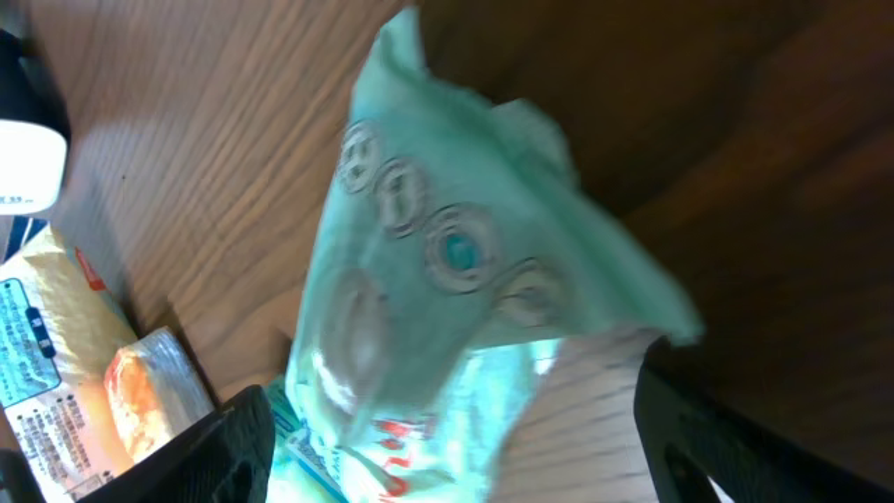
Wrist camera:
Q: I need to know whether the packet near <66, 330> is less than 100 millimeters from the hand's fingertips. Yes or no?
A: no
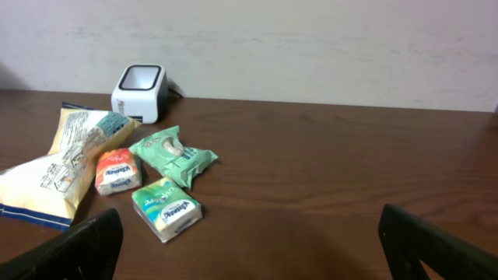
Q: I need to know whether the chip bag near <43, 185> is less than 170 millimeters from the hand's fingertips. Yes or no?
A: no
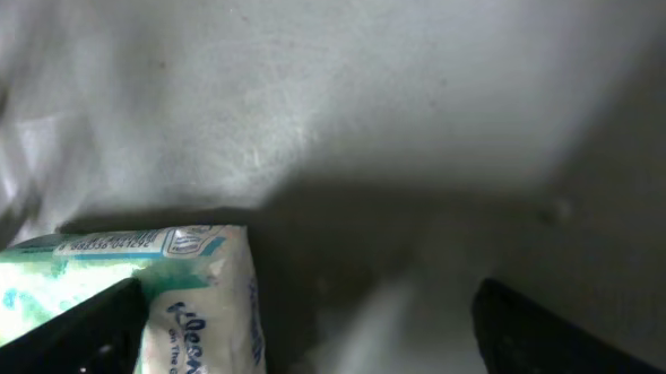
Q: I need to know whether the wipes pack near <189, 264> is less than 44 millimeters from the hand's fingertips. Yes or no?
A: yes
